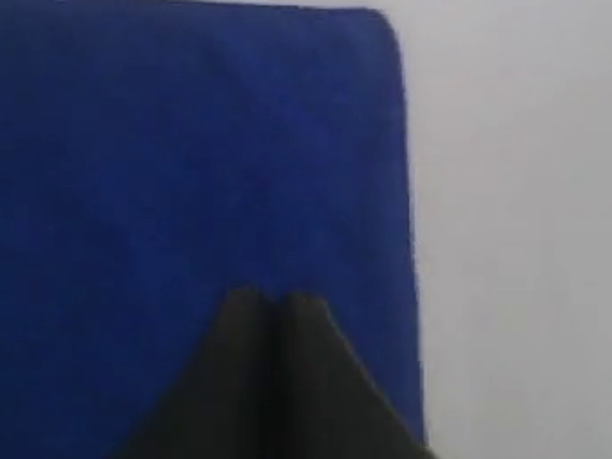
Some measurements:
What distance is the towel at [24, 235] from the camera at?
22.1 centimeters

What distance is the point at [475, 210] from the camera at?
26.4 centimeters

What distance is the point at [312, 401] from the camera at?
9.0 centimeters

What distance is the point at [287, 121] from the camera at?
24.6 centimeters

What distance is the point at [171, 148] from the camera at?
23.6 centimeters

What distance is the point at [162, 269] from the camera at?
22.9 centimeters

